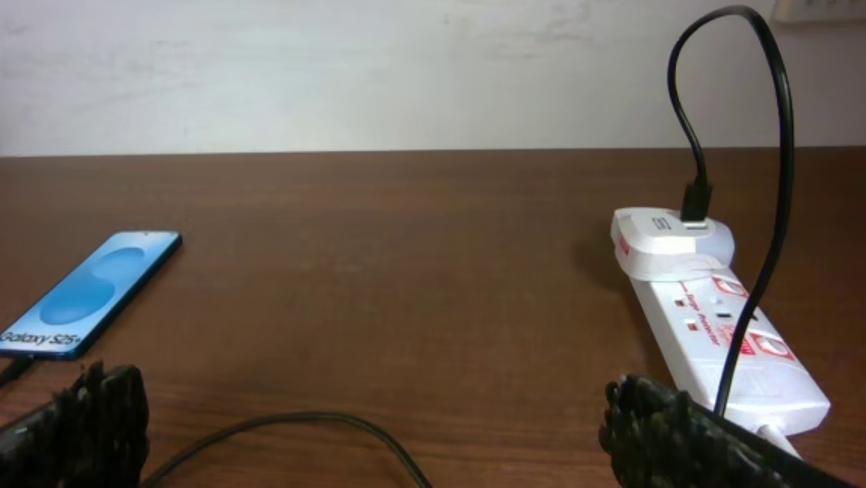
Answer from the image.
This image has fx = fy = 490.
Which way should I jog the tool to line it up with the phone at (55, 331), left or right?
left
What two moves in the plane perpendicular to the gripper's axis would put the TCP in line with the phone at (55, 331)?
0.246 m left; 0.158 m down
